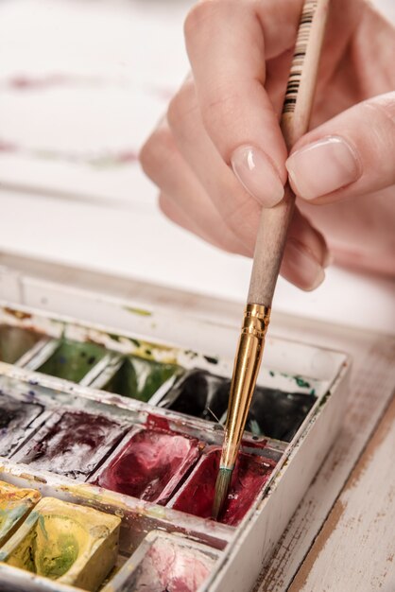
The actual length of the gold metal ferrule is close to 1.2 inches.
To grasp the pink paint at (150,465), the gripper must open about 0.5 inches.
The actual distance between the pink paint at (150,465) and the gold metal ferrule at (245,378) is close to 1.0 inches.
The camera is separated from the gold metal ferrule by 8.4 inches.
